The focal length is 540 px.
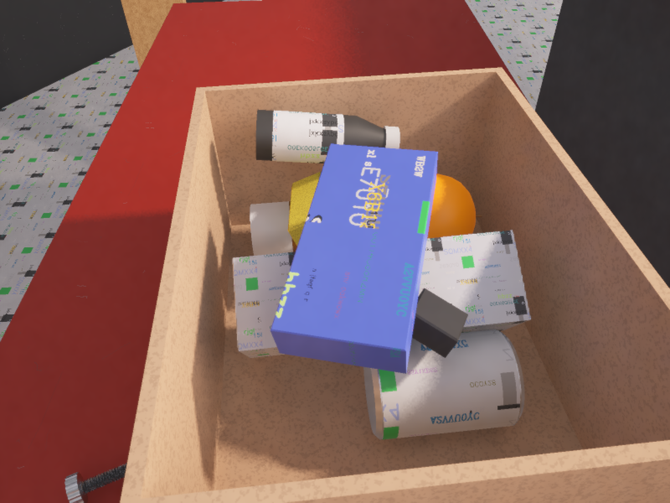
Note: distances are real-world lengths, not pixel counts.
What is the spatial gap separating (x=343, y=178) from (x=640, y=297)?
21.0 cm

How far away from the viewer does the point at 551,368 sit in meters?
0.46

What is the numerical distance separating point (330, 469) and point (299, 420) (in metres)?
0.05

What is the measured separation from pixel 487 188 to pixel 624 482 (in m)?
0.37

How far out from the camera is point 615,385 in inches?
14.51

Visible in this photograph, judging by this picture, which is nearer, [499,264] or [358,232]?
[358,232]

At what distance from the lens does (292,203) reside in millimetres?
507

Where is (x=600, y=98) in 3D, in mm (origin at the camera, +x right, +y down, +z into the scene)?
(531, -306, 1087)

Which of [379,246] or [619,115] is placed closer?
[379,246]

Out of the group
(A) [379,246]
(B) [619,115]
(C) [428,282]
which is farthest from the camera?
(B) [619,115]

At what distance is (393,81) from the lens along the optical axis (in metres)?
0.53

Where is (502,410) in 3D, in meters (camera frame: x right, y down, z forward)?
(0.122, 0.115, 0.394)

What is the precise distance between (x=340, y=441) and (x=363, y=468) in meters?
0.03

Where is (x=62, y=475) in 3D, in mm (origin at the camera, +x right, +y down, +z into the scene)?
(-210, 173, 418)

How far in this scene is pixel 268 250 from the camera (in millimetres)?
551

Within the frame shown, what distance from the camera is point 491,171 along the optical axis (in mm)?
568

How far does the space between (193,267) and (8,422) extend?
22.4 centimetres

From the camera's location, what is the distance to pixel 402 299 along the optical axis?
1.102ft

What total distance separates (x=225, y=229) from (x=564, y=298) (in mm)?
338

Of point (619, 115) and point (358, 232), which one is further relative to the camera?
point (619, 115)

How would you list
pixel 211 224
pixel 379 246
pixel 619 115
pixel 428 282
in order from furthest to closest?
pixel 619 115 > pixel 211 224 > pixel 428 282 > pixel 379 246

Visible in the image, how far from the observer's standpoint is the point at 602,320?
0.38 meters

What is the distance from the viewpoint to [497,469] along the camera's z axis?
0.24 m
